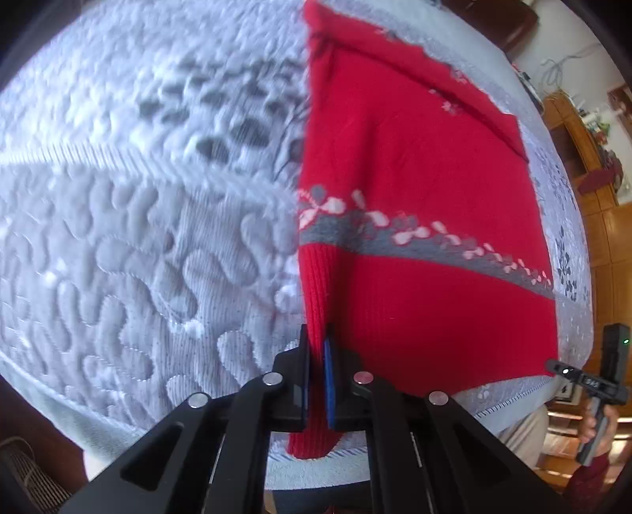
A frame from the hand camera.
How far back from the lens is the pale quilted bedspread at pixel (118, 237)? A rough figure will do. Write numbers in words. Eleven centimetres
Between the point at (192, 235) and the pale quilted bedspread at pixel (118, 237), how far is it? A rough figure will do. Write numbers in words. Five centimetres
Looking at this photo, what's the depth of the point at (233, 258)? A rough figure will do. Write numbers in words. Thirteen centimetres
What's the distance to the red sweater at pixel (415, 221) from the camera position? A rough figure will do. Write numbers in words. Eighteen centimetres
In this picture, how far from the camera is the point at (132, 218)? A rough figure will do. Write numbers in words. Eleven centimetres
Is the point at (286, 382) at a shallower depth than the point at (192, 235)? Reply YES or NO. YES
